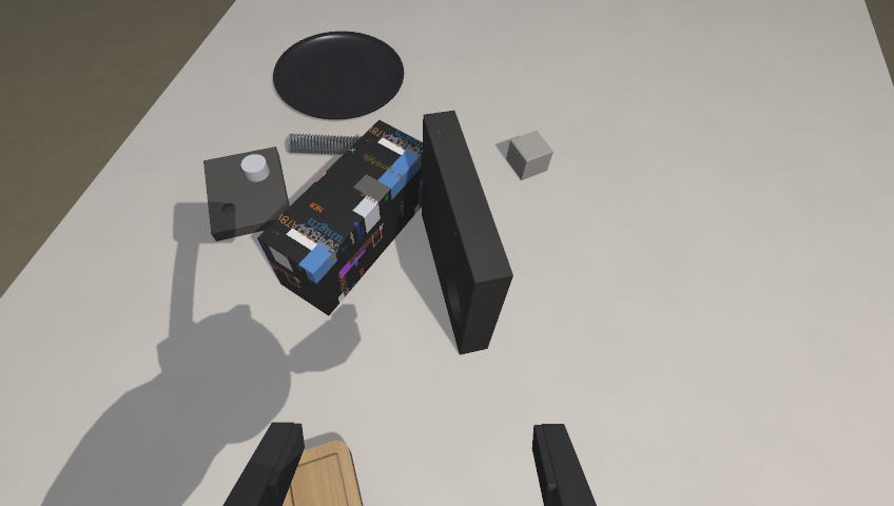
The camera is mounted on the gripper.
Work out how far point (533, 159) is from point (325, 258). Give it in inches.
9.2 inches

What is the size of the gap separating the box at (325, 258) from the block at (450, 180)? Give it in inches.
0.2 inches

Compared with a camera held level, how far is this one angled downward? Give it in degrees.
59°

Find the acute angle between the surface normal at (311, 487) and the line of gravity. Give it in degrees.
0°

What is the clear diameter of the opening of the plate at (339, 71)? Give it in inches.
5.5 inches

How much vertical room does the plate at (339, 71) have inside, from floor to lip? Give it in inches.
0.3 inches

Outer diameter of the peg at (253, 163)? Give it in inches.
0.9 inches

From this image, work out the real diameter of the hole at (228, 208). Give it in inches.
0.5 inches

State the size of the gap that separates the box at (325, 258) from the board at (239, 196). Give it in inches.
1.3 inches

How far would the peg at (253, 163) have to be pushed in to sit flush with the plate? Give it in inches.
0.5 inches

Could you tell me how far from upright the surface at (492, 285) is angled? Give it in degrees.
1°

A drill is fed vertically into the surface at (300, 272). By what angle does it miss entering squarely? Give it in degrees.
89°

